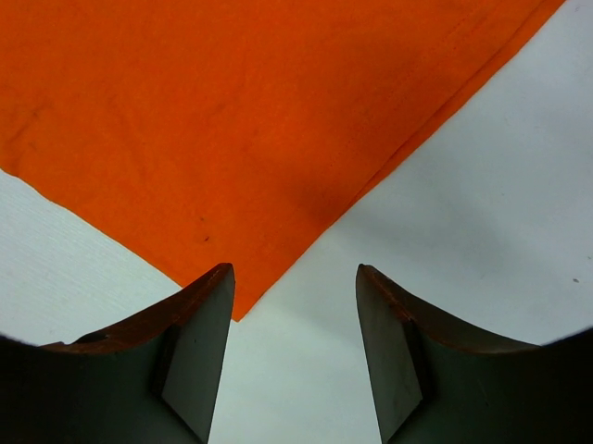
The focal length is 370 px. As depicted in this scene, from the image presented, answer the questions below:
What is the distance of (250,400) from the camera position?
0.897ft

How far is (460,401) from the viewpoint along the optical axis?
2.16 inches

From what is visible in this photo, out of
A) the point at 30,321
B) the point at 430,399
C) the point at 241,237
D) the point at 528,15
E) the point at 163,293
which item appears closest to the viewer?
the point at 430,399

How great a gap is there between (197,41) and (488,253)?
0.192m

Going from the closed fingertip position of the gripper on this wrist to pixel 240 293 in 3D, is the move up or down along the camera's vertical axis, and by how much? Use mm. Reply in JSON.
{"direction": "down", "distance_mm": 26}

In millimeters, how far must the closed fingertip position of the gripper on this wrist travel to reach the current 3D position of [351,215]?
68

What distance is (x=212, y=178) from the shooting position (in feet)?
0.662

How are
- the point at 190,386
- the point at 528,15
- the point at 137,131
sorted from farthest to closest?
the point at 137,131
the point at 528,15
the point at 190,386

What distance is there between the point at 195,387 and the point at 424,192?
150 millimetres

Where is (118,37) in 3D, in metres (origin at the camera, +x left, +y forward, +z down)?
(0.085, 0.175, -0.089)

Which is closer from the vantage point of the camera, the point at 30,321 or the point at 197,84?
the point at 197,84

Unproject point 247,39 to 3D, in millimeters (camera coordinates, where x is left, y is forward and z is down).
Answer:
(21, 171, -86)

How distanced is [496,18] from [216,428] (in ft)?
1.067

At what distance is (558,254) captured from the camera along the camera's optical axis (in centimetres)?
20.3

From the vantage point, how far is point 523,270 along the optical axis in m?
0.208

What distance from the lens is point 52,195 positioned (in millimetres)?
215

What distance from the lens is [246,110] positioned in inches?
7.30

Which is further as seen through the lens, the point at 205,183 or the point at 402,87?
the point at 205,183

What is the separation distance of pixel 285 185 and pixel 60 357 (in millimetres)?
163

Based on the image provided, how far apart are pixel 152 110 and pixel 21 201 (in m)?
0.107

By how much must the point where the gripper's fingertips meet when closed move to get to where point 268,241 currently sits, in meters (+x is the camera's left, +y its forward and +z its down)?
(0.015, 0.066, -0.008)

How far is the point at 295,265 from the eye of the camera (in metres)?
0.221

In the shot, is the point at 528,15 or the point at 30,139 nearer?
the point at 528,15

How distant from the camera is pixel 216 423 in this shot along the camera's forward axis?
287 millimetres

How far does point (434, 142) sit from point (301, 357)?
0.536 feet

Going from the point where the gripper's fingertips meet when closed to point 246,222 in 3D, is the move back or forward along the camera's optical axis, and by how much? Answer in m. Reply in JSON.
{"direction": "forward", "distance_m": 0.062}

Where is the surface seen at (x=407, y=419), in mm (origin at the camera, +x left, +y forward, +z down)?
(-25, 78, 43)
